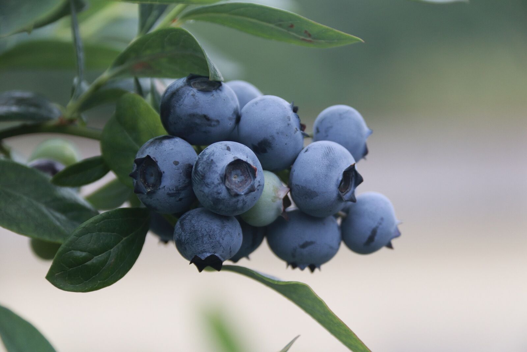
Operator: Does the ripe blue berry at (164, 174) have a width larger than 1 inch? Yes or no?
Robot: No.
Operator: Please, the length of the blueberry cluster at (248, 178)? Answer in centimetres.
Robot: Around 5.2 centimetres.
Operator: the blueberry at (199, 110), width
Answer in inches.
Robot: Around 0.6 inches.
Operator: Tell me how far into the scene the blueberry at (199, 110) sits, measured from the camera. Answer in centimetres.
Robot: Around 14.6 centimetres.
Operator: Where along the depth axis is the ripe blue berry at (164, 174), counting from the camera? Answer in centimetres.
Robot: Around 14.2 centimetres.
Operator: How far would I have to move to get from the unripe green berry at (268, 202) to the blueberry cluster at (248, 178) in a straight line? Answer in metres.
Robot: Around 0.011 metres.
